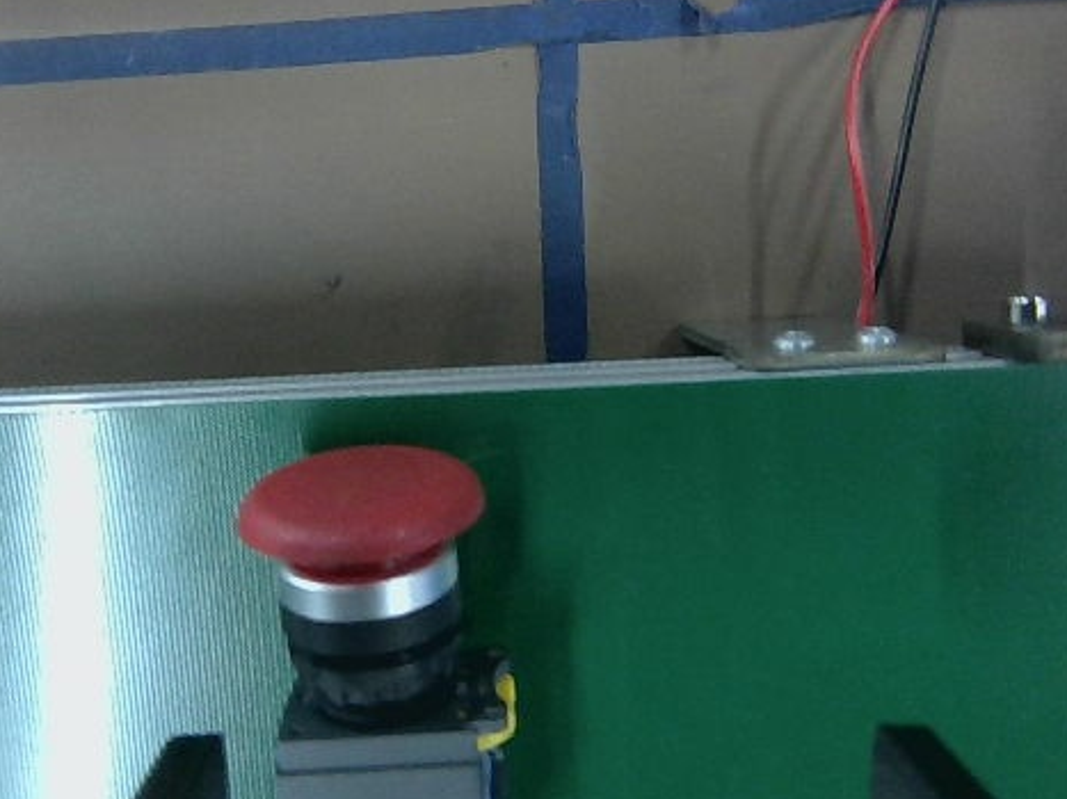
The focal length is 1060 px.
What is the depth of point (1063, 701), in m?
0.19
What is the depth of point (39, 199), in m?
0.26
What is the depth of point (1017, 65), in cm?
24.3
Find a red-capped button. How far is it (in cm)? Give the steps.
Location: (350, 514)
Edges: (241, 514), (480, 514)
Size in pixels = 480 - 241 = 239 px
True size: about 3.9 cm
Distance from the camera = focal length * true size / size in pixels = 1060 * 3.9 / 239 = 17.3 cm
